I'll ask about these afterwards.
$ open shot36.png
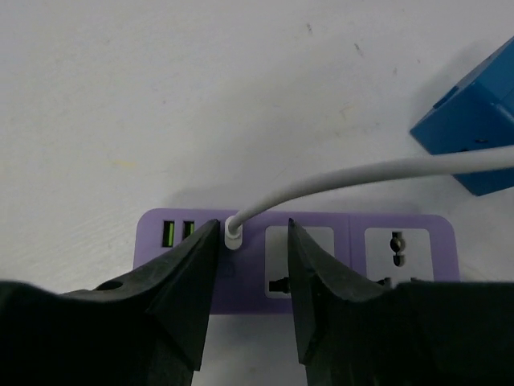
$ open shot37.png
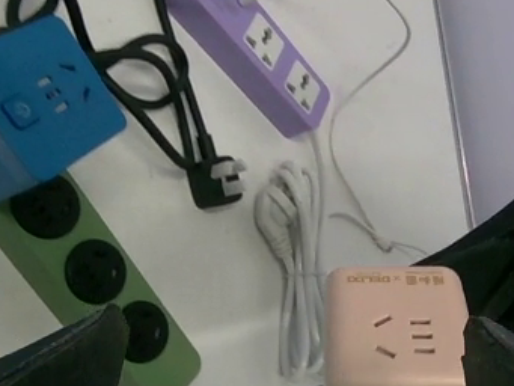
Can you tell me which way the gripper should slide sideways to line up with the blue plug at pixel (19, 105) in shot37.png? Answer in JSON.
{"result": "left"}

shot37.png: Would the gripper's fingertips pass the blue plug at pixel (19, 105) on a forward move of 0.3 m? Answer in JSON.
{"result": true}

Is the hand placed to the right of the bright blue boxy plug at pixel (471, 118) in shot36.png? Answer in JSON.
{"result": false}

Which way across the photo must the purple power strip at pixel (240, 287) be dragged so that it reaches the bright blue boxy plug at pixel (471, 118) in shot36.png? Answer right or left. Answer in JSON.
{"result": "right"}

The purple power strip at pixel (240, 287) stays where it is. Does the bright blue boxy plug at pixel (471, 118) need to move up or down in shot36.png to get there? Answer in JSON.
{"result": "down"}

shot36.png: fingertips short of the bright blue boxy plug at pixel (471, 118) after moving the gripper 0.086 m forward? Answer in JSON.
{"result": false}

